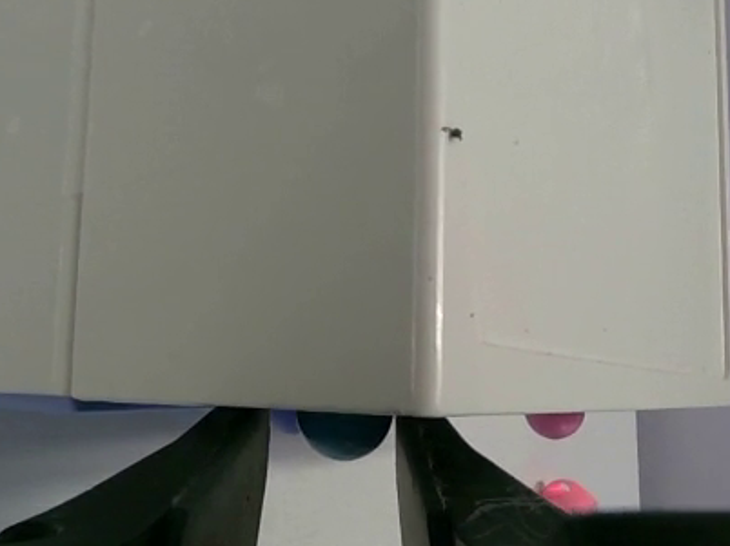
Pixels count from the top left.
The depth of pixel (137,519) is 7.6 cm.
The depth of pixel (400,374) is 9.0 cm.
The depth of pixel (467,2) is 10.2 cm.
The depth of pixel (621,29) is 17.1 cm.
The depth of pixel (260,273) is 10.1 cm.
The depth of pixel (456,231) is 9.6 cm.
